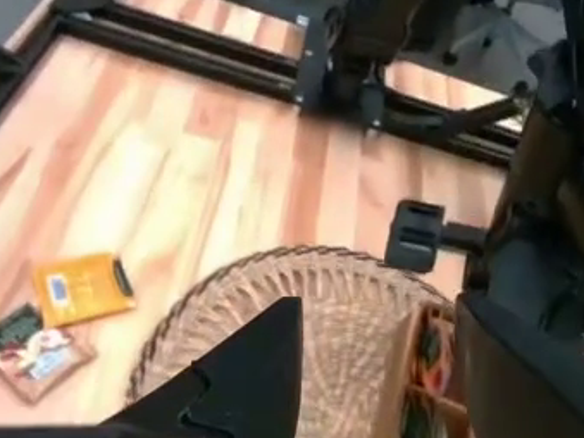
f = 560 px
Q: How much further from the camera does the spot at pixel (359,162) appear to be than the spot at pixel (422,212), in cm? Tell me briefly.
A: Something like 34.5 cm.
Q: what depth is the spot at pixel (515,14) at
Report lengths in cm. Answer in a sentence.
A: It's 290.4 cm away.
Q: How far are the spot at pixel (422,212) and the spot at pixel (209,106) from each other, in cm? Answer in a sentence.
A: I get 41.7 cm.
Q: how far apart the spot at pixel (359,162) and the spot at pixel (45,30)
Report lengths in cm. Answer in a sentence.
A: I get 42.1 cm.
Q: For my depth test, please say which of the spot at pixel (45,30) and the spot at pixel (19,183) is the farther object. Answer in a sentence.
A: The more distant is the spot at pixel (45,30).
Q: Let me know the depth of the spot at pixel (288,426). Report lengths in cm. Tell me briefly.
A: 8.9 cm from the camera.
